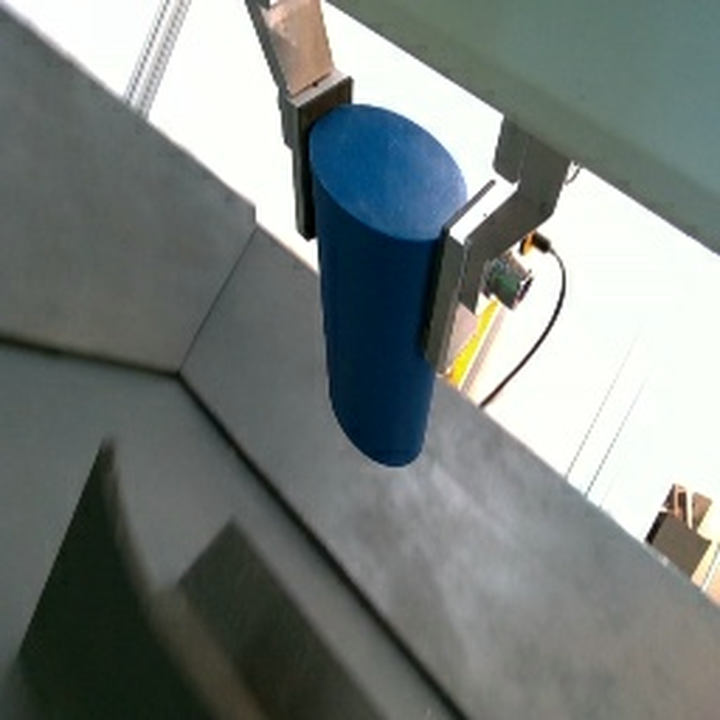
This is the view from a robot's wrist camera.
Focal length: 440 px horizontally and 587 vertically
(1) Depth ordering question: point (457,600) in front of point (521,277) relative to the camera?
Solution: No.
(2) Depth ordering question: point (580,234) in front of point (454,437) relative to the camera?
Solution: No.
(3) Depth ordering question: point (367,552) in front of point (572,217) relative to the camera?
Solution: Yes.
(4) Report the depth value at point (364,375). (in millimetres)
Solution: Point (364,375) lies at roughly 141mm from the camera.
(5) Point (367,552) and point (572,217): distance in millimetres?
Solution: Measured in 3D, the distance from point (367,552) to point (572,217) is 405mm.
